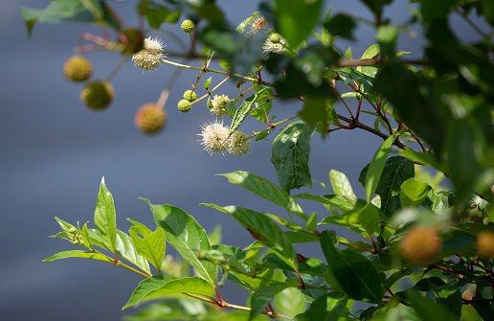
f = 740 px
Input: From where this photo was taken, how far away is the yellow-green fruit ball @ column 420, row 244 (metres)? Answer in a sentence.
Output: Seen from the camera, the yellow-green fruit ball @ column 420, row 244 lies at a depth of 0.406 metres.
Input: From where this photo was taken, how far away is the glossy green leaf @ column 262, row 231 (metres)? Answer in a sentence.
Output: Seen from the camera, the glossy green leaf @ column 262, row 231 lies at a depth of 0.515 metres.
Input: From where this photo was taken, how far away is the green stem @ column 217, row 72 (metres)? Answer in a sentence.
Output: Seen from the camera, the green stem @ column 217, row 72 lies at a depth of 0.636 metres.
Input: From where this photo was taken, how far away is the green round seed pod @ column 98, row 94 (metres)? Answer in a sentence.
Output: Seen from the camera, the green round seed pod @ column 98, row 94 lies at a depth of 0.418 metres.
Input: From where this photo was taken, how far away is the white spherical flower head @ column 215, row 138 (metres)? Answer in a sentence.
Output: Seen from the camera, the white spherical flower head @ column 215, row 138 lies at a depth of 0.723 metres.
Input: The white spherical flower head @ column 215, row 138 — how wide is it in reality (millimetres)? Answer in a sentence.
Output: From the image, the width of the white spherical flower head @ column 215, row 138 is estimated at 26 millimetres.
